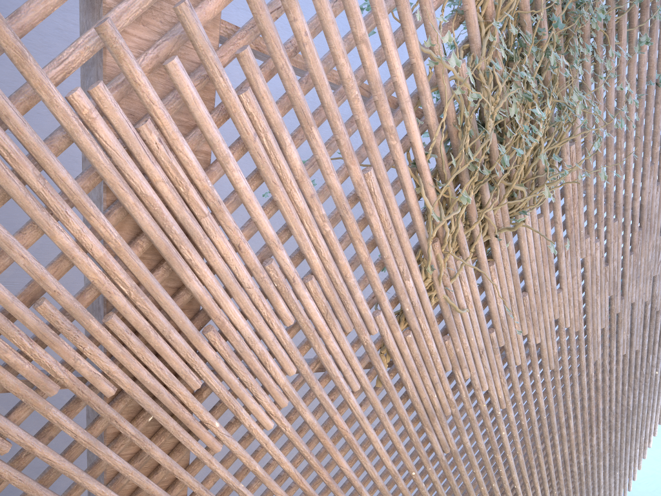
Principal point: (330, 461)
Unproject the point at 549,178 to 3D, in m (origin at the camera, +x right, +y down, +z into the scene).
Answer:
(0.77, -1.00, 1.88)

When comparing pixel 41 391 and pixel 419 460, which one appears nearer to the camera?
pixel 41 391

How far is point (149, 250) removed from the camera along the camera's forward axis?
124 cm

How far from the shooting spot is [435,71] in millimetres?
1480

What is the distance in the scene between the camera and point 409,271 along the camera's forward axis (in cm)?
175

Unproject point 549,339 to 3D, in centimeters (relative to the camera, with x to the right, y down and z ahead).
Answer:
(106, -59, 258)

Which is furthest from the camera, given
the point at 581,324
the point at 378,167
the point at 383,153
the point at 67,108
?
the point at 383,153

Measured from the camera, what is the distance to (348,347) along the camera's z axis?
5.50 ft

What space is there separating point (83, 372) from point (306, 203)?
0.71 metres

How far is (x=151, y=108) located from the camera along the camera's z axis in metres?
1.04

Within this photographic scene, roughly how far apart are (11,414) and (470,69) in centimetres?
156

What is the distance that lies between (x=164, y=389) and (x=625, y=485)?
183 inches

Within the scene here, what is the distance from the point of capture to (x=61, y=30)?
2063 millimetres

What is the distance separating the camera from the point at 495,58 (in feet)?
5.20

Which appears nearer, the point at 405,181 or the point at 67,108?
the point at 67,108

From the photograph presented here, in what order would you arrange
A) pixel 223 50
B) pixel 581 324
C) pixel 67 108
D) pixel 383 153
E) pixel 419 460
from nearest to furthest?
pixel 67 108 → pixel 223 50 → pixel 419 460 → pixel 581 324 → pixel 383 153

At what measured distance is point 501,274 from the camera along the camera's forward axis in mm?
2078

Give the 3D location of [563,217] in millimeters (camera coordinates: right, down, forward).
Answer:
(1872, -1965, 4273)

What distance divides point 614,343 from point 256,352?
8.43ft

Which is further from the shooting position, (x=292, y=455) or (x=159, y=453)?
(x=292, y=455)

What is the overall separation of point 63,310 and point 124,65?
0.48m

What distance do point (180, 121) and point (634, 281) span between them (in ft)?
8.93

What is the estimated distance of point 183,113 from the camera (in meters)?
1.16
